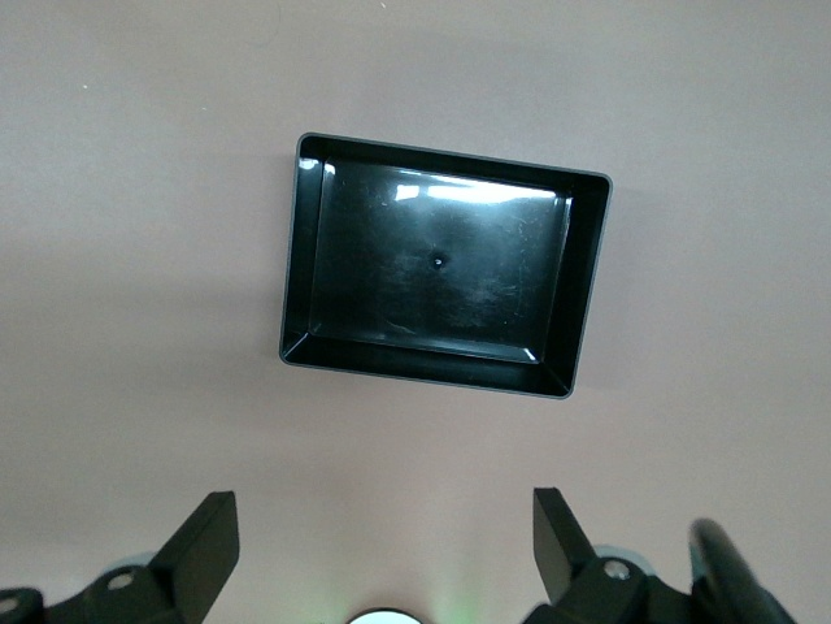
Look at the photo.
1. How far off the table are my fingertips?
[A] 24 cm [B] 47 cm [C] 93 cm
[B] 47 cm
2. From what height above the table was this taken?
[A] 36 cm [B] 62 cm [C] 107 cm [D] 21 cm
[B] 62 cm
